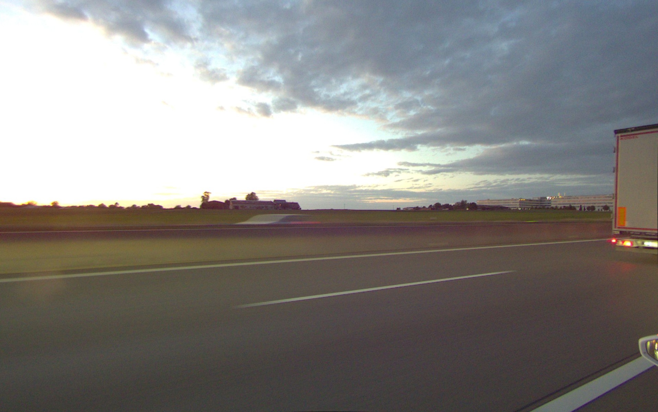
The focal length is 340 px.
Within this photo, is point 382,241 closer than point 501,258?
No

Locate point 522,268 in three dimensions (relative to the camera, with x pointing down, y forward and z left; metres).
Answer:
(1.49, 8.68, -4.91)

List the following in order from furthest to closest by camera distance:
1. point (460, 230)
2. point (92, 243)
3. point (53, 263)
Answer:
point (460, 230) → point (92, 243) → point (53, 263)

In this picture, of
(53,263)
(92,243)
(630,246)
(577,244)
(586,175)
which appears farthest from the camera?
(577,244)

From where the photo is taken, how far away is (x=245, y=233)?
9.51 meters

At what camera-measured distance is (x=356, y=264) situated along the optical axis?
8.87 metres

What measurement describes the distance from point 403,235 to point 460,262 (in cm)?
330

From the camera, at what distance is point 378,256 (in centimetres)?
1016

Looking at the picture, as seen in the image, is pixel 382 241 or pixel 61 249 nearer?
pixel 61 249

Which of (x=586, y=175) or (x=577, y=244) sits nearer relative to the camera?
(x=586, y=175)

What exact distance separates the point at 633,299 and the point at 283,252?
779cm

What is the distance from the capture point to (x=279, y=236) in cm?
1007

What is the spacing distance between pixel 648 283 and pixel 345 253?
726 centimetres

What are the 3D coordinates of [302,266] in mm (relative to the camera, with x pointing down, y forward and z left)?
(1368, 8351, 721)

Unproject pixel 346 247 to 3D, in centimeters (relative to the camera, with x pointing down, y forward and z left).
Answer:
(122, 1108, -49)

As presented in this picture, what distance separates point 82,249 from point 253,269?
12.6ft

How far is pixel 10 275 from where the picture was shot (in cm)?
679

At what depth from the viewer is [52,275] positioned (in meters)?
6.85

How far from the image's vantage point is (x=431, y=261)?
375 inches

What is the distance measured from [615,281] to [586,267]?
1853mm

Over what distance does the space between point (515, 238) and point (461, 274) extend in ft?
32.5

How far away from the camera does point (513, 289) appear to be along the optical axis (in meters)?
6.41

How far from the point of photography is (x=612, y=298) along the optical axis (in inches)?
232
